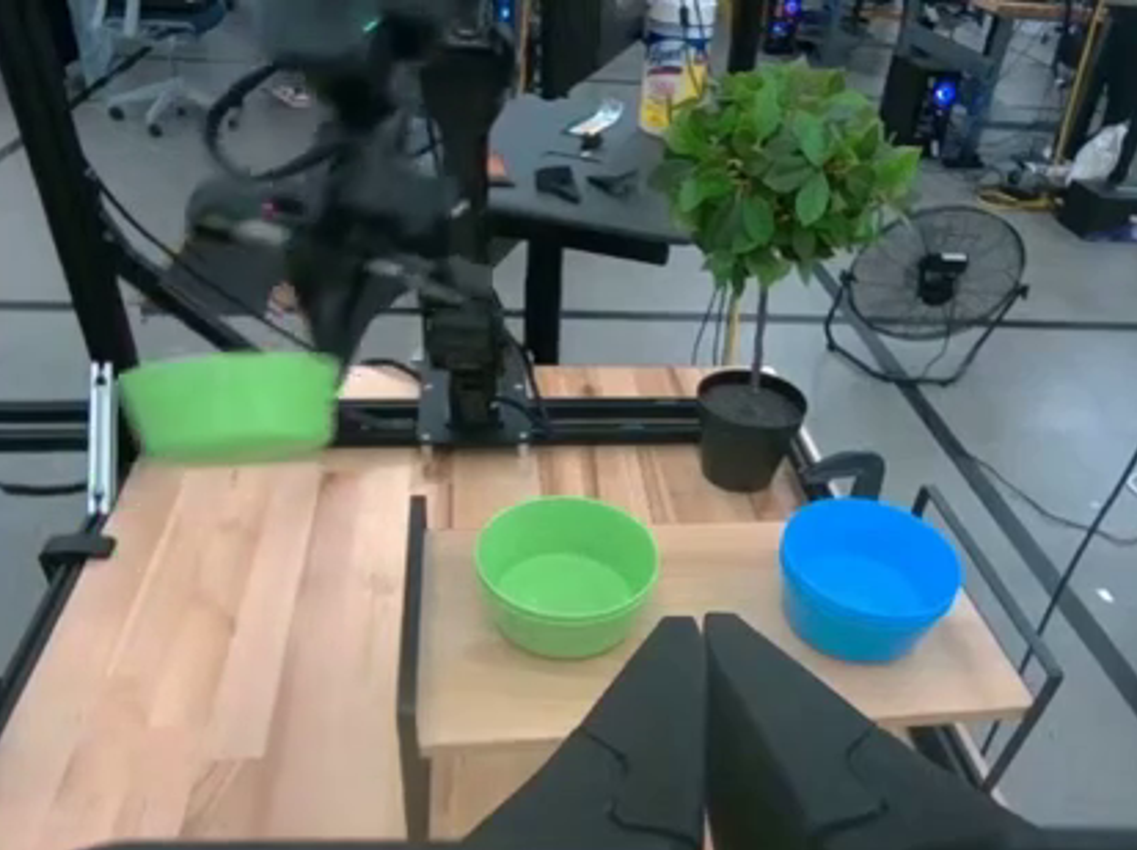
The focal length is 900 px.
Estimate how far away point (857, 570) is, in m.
0.629
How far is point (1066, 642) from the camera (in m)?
2.018
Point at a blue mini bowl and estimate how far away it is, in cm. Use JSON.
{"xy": [865, 559], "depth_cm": 63.1}
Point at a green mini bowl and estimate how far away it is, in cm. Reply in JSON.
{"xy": [565, 559], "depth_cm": 62.9}
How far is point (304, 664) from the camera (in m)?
0.737
